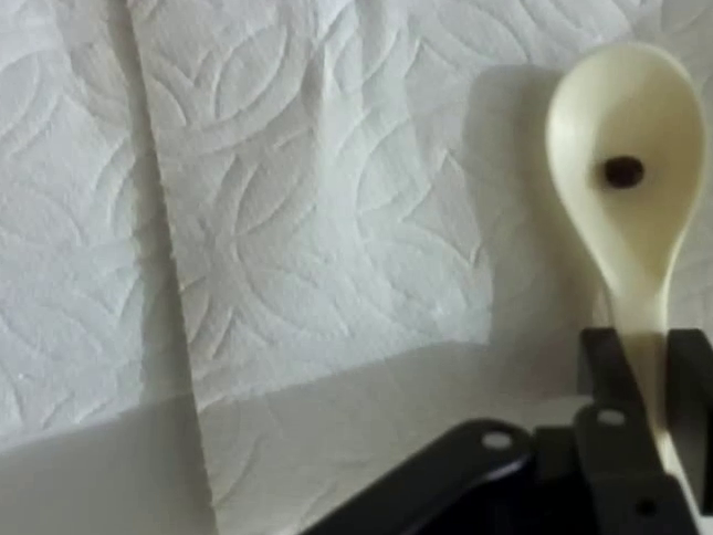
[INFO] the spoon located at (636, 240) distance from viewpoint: 6.4 in
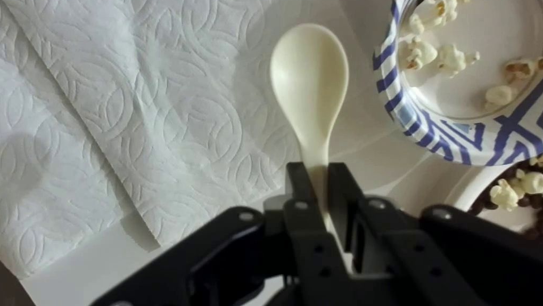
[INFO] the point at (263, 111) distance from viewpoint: 10.3 in
